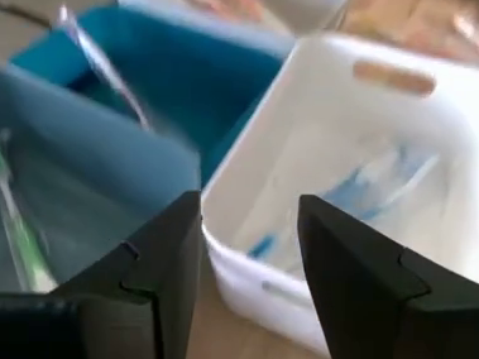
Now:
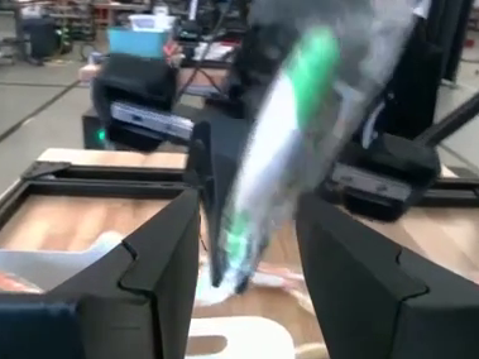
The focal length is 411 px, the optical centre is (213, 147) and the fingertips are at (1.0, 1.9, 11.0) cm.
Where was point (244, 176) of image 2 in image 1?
out of view
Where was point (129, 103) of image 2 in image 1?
out of view
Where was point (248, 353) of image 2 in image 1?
[456, 102]
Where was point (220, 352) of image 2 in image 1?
[428, 96]
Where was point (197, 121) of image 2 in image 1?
out of view
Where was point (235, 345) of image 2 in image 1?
[444, 93]
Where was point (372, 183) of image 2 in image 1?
out of view
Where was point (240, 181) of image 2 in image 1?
out of view
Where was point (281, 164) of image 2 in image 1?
out of view
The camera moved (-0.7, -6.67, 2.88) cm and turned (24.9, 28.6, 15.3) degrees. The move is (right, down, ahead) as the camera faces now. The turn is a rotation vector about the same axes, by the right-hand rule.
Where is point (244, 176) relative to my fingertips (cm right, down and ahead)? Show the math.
Same point in image 1: out of view, so can't triangulate
Depth by eye: about 12.0 cm
Right of the camera = (x - centre x) * depth / focal length = (244 - 213) * 12.0 / 411 = 0.9 cm
Down from the camera = (y - centre y) * depth / focal length = (176 - 147) * 12.0 / 411 = 0.8 cm
From the fingertips = (right, down, depth) - fingertips = (0.9, 0.8, 12.0) - (1.0, 1.9, 11.0) = (-0.1, -1.1, 1.0) cm
If I closed now, would that point be between the fingertips? maybe
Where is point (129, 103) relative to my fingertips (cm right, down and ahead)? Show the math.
Same point in image 1: out of view, so can't triangulate
Depth by eye: about 23.1 cm
Right of the camera = (x - centre x) * depth / focal length = (129 - 213) * 23.1 / 411 = -4.7 cm
Down from the camera = (y - centre y) * depth / focal length = (103 - 147) * 23.1 / 411 = -2.5 cm
From the fingertips = (right, down, depth) - fingertips = (-4.7, -2.5, 23.1) - (1.0, 1.9, 11.0) = (-5.7, -4.4, 12.1) cm
If I closed now, would that point be between the fingertips? no
